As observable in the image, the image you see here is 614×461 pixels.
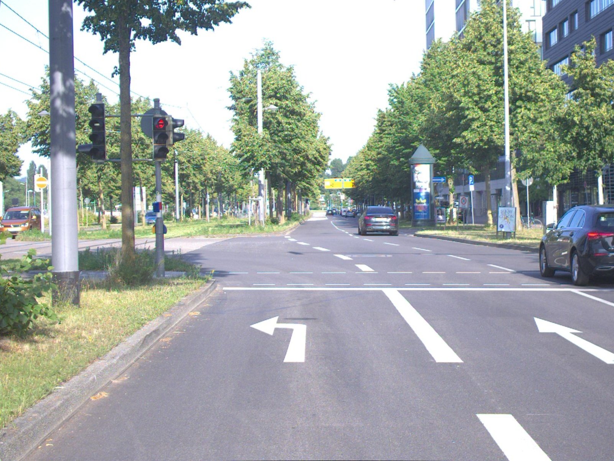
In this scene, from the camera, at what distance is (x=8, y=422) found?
7.94 meters

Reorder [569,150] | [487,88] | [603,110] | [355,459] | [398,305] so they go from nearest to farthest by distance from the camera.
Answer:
[355,459] < [398,305] < [603,110] < [569,150] < [487,88]

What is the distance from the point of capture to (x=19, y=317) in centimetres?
1229

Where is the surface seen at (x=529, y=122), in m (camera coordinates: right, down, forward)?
(9.40, -4.54, 55.47)

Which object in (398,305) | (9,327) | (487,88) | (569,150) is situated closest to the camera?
(9,327)

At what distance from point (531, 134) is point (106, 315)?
34943 millimetres

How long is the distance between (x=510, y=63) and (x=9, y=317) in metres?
45.9

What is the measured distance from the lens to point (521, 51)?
5573 centimetres

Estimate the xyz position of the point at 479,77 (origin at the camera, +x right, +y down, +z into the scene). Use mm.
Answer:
(7292, -6451, 55604)

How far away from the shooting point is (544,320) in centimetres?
1673

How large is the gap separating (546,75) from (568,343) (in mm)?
42878

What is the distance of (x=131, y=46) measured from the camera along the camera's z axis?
23295 mm

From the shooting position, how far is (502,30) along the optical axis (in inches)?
2212

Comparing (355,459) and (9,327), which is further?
(9,327)

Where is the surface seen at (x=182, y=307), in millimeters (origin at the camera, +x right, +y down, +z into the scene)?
(-1586, 971, 16734)

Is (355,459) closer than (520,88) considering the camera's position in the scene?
Yes

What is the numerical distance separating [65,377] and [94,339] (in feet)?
9.00

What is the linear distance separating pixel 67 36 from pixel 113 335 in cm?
456

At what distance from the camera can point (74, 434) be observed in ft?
28.0

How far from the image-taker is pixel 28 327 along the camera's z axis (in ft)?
41.2

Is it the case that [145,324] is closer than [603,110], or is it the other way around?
[145,324]

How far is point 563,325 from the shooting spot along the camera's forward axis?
16082 mm

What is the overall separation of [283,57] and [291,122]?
4.50m
